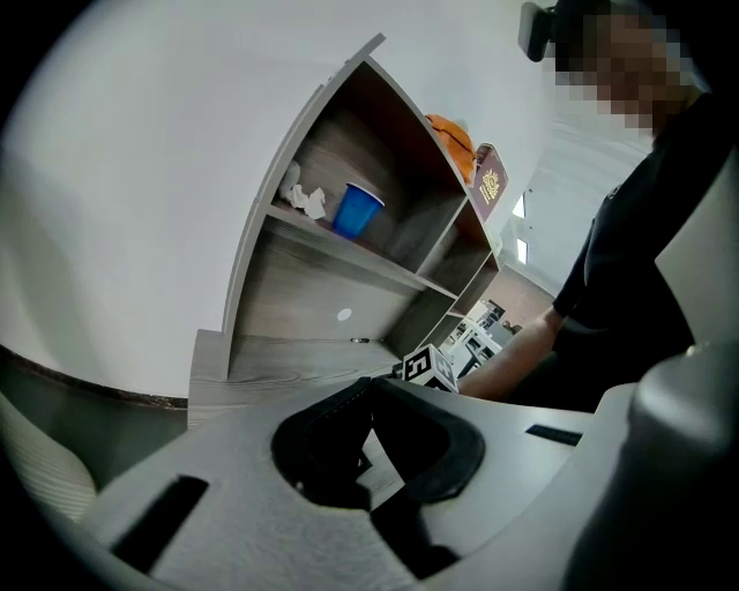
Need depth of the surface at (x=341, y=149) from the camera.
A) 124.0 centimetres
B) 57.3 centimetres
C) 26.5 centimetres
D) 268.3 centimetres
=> C) 26.5 centimetres
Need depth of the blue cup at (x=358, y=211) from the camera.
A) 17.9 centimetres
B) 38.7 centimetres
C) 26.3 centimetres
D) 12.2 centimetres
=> C) 26.3 centimetres
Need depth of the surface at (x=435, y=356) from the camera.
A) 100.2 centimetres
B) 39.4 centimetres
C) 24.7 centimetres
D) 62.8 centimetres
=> C) 24.7 centimetres
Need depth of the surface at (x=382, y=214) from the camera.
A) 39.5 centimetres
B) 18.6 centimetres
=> A) 39.5 centimetres
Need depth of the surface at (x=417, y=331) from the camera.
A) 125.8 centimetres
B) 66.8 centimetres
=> B) 66.8 centimetres
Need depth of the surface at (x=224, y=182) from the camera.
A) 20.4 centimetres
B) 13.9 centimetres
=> A) 20.4 centimetres
